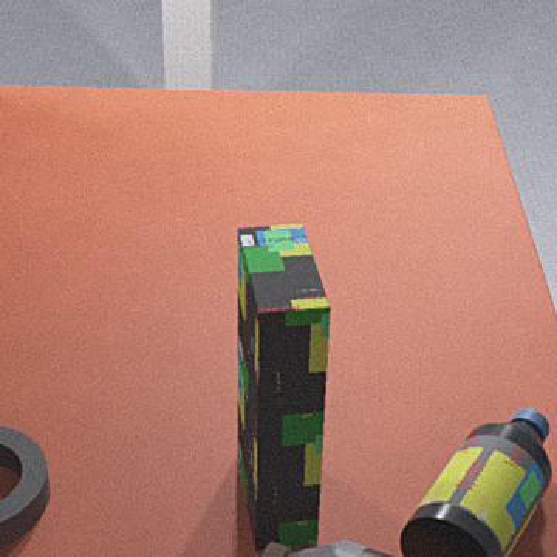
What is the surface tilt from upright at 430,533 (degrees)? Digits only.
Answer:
0
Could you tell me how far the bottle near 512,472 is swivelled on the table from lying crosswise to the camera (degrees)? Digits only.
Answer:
59
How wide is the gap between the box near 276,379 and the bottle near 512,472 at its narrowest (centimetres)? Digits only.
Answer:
6.0
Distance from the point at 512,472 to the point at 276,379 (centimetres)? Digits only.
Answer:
19.0
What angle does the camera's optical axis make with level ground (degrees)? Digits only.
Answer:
34
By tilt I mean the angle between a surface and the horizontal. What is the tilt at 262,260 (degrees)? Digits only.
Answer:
0
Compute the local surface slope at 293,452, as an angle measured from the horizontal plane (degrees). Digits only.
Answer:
90
